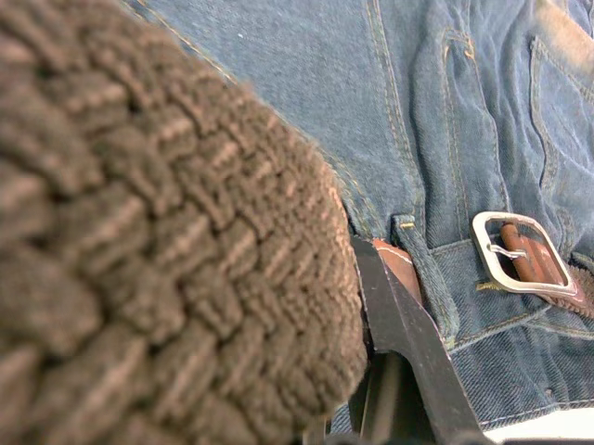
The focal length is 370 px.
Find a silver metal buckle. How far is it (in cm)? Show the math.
Pixel: (487, 249)
Endpoints: (493, 211), (540, 294)
Size in pixels = sqrt((540 - 493)^2 + (294 - 211)^2) = 95 px
True size: about 4.6 cm
Depth = focal length * true size / size in pixels = 370 * 4.6 / 95 = 17.9 cm
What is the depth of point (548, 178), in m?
0.249
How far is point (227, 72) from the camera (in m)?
0.147
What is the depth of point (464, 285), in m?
0.170
